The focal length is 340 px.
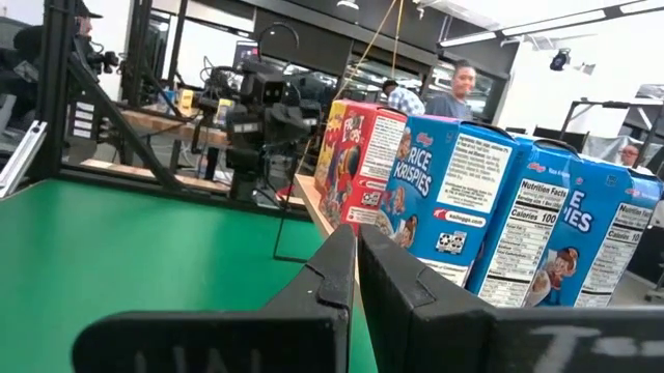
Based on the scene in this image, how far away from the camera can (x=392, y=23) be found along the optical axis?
426.8cm

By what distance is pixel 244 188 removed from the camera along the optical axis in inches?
28.51

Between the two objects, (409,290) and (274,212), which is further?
(274,212)

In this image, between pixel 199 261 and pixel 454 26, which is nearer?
pixel 199 261

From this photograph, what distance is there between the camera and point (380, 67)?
172.54 inches

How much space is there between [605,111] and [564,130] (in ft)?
1.253

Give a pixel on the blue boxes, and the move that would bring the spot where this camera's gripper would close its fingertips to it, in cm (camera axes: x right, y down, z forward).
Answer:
(457, 197), offset (6.3, -1.1, 8.8)

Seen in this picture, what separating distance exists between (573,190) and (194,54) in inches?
164.97

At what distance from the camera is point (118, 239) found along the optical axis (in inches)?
19.04

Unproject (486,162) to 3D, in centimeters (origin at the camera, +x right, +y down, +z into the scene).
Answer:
(9.0, -1.3, 19.4)

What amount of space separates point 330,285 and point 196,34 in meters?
4.299

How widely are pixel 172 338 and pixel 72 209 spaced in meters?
0.634

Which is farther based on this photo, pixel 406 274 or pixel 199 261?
pixel 199 261

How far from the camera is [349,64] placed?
4365mm

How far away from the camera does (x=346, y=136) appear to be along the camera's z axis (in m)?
0.349

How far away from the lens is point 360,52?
436.2 cm

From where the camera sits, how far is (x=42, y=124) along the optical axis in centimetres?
59.1

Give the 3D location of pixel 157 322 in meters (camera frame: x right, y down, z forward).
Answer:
(-0.018, 0.015, 0.035)
